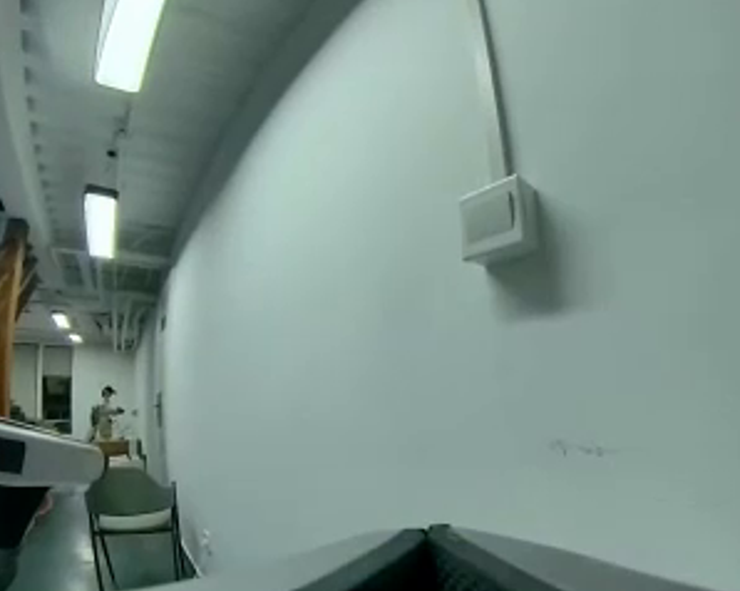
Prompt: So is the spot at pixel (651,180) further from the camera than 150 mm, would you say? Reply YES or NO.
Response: YES.

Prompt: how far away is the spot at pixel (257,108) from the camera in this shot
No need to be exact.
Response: 1579 mm.

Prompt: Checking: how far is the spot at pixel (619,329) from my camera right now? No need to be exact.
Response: 317 mm.

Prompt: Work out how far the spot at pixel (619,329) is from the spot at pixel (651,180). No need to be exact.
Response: 156 mm.

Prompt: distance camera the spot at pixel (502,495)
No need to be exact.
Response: 389 mm.

